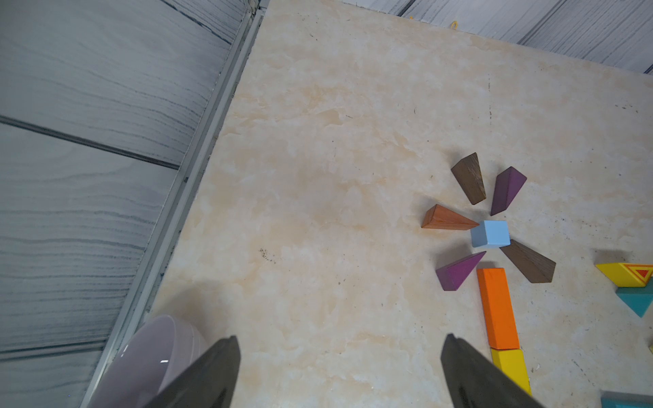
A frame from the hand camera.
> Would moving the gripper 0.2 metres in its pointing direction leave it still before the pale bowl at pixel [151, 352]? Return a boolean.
False
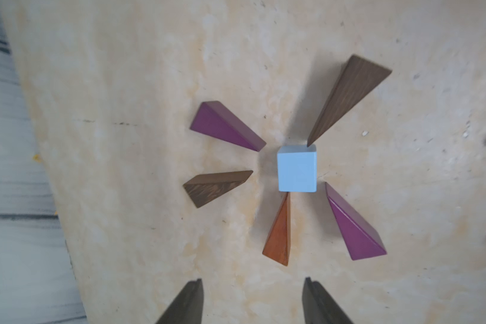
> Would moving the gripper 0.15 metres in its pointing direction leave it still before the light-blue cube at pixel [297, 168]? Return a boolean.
False
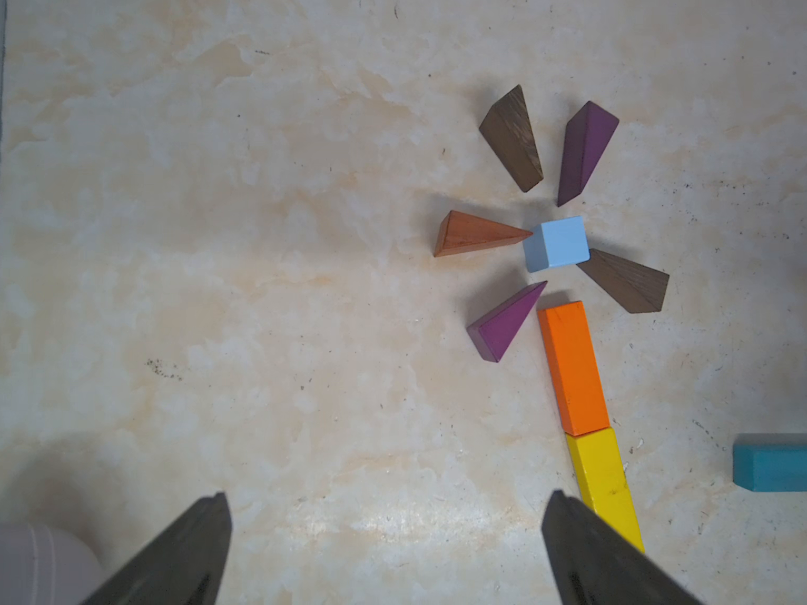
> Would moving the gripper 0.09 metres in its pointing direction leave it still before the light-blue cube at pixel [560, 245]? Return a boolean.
True
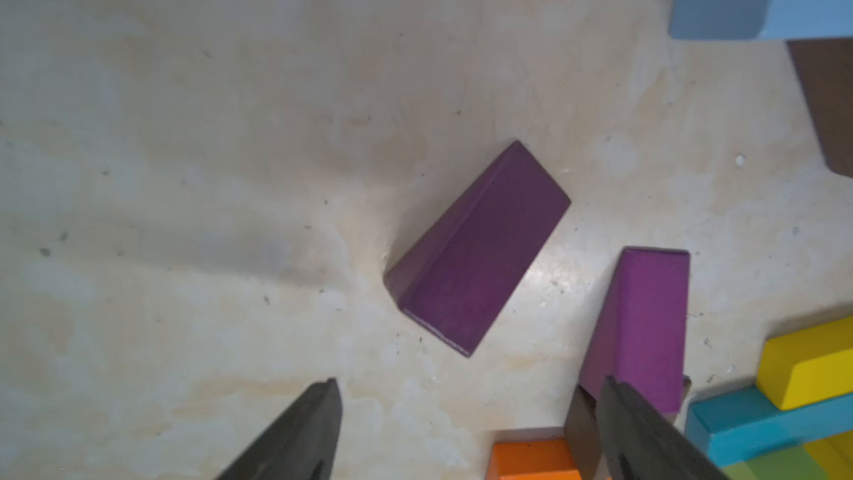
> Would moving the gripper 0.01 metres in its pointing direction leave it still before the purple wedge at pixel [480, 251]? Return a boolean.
True
